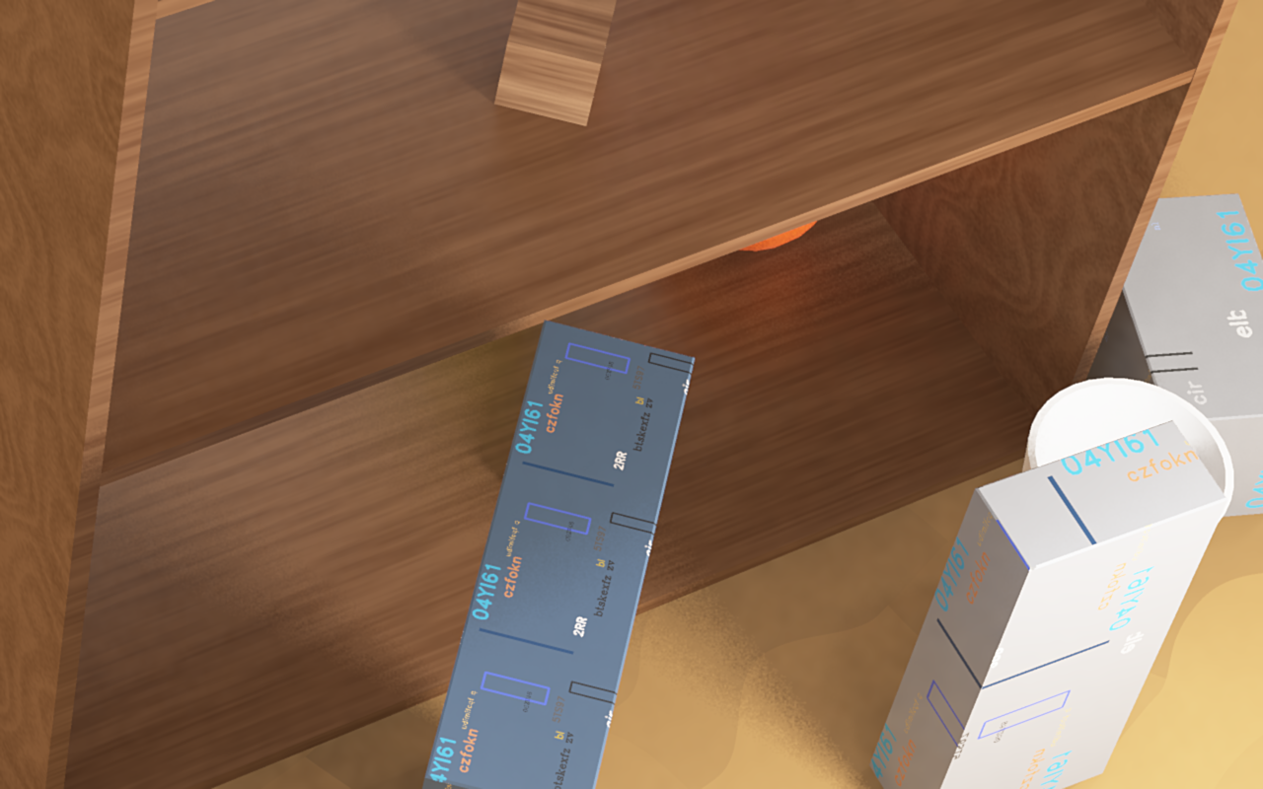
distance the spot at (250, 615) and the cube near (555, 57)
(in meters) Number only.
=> 0.29
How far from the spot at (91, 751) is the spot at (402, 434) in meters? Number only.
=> 0.20
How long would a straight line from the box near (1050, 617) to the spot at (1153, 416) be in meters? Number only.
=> 0.17
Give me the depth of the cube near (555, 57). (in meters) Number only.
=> 1.64
